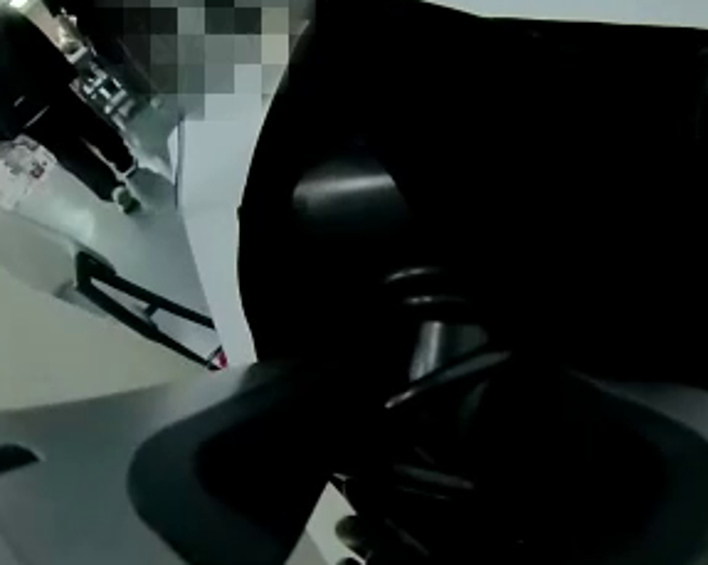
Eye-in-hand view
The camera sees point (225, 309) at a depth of 0.27 m.
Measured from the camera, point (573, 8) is 0.23 m away.
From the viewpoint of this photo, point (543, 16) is 0.25 m away.
